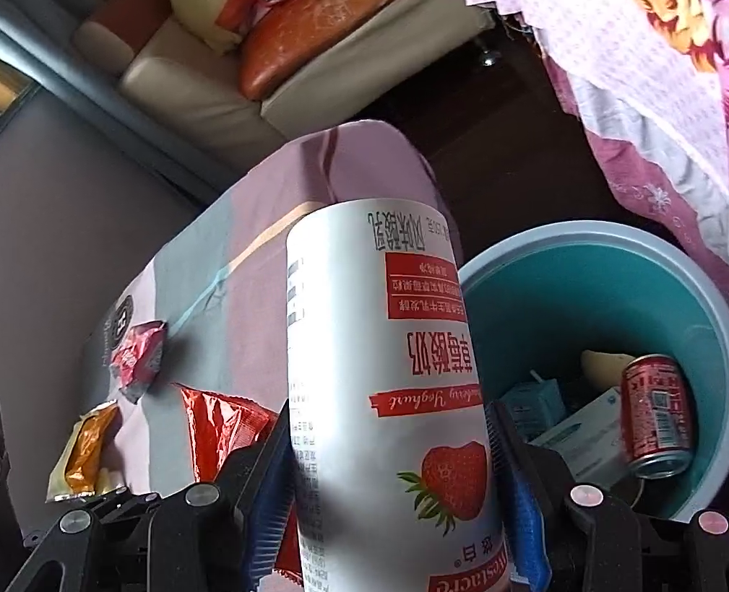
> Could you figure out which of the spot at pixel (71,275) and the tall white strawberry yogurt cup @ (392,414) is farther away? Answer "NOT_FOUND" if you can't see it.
spot at pixel (71,275)
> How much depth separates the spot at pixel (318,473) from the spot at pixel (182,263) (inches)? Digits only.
16.4
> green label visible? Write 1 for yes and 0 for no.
0
